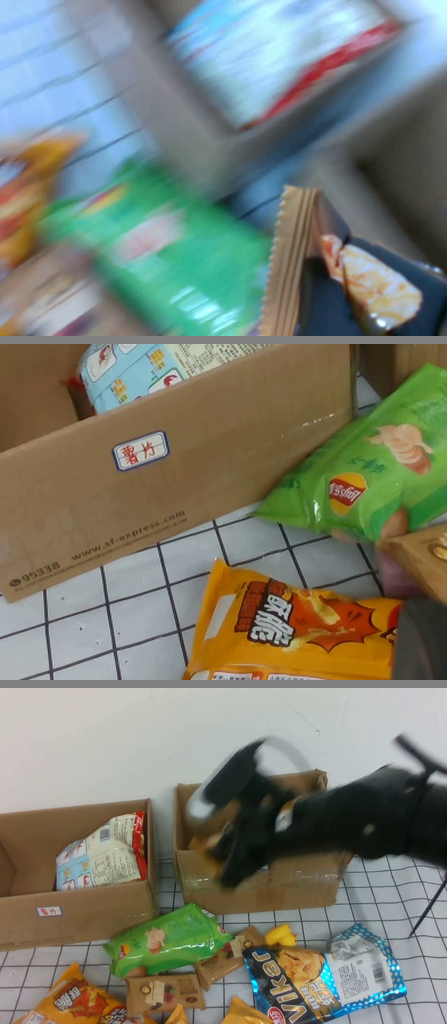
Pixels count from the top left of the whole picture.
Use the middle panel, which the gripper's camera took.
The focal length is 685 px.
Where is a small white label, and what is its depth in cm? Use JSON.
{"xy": [140, 450], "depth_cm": 47.4}
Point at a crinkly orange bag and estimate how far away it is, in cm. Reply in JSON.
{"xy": [296, 643], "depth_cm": 39.5}
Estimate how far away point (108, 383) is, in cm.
58.5
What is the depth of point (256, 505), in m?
0.562
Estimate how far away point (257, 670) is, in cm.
38.7
